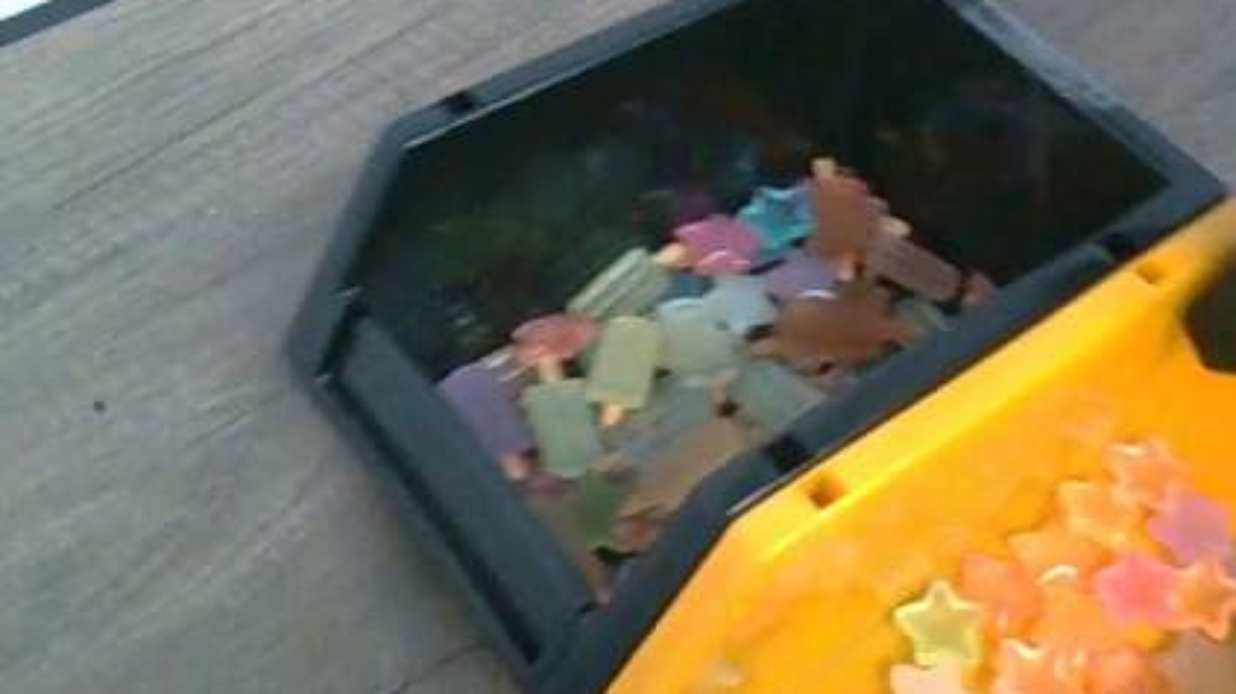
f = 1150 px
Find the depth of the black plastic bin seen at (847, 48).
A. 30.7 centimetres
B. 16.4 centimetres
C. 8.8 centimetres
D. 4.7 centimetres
A. 30.7 centimetres

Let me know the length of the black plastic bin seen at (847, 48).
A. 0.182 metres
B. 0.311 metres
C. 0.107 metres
A. 0.182 metres

